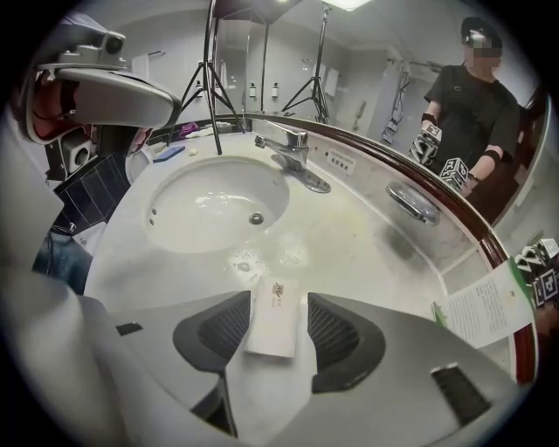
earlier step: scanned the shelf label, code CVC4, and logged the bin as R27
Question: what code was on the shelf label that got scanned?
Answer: the shelf label code was CVC4.

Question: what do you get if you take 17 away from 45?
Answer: 28

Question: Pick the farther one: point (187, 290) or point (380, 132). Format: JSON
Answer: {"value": "point (380, 132)"}

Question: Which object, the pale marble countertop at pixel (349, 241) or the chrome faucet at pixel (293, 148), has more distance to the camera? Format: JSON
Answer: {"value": "chrome faucet"}

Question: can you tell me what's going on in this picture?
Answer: a gripper is holding a small pale packet over a bathroom counter with a sink, while a person in black shows up in the mirror along with some tripods.

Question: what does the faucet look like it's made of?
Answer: it looks like shiny chrome-plated metal.

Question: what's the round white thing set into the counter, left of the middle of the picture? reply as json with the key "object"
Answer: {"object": "sink basin"}

